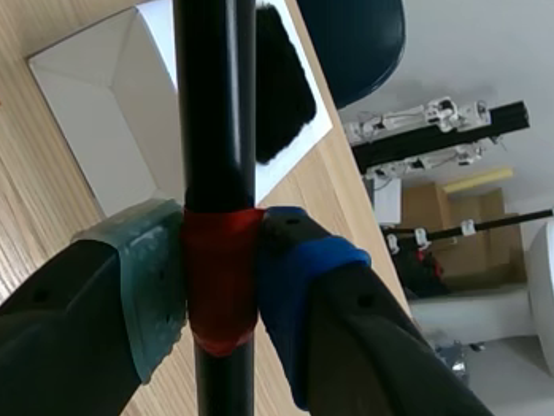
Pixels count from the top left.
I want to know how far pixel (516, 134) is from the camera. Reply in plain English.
The camera sees pixel (516, 134) at a depth of 2.11 m.
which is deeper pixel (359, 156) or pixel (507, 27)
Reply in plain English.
Looking at pixel (359, 156) and pixel (507, 27), the one further back is pixel (359, 156).
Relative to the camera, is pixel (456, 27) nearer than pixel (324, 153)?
No.
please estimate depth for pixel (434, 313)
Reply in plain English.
The distance from the camera to pixel (434, 313) is 2.36 m.
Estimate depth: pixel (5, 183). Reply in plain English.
The z-distance from the camera to pixel (5, 183) is 0.29 m.
